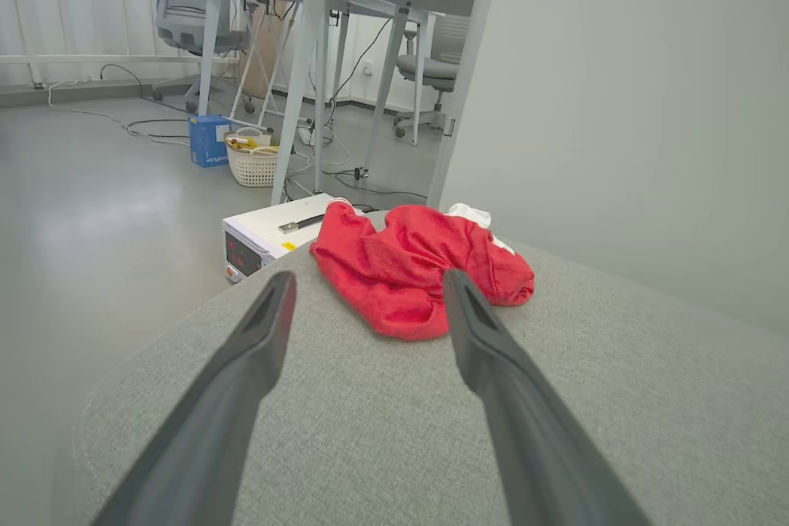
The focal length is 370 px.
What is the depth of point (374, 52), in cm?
297.1
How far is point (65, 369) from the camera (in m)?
0.673
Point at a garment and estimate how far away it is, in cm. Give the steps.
Pixel: (401, 268)
Edge pixels: (318, 267), (534, 277)
Size in the image = √((534 - 318)² + (277 - 267)²) = 216 px
Actual size ≈ 19.7 cm
Depth = focal length × actual size / size in the image = 370 × 19.7 / 216 = 33.7 cm
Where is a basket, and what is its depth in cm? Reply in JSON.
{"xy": [251, 161], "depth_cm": 139.7}
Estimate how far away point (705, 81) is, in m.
0.499
